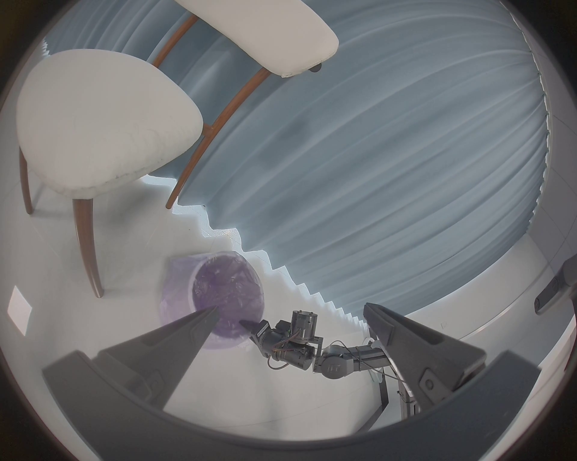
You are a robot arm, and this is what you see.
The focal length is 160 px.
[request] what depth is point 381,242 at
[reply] Roughly 724mm.
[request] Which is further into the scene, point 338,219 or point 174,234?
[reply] The more distant is point 338,219.
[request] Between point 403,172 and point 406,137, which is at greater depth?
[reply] Point 403,172 is deeper.
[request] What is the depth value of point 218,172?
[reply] Point 218,172 sits about 527mm away.
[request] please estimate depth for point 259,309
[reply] About 480mm from the camera.
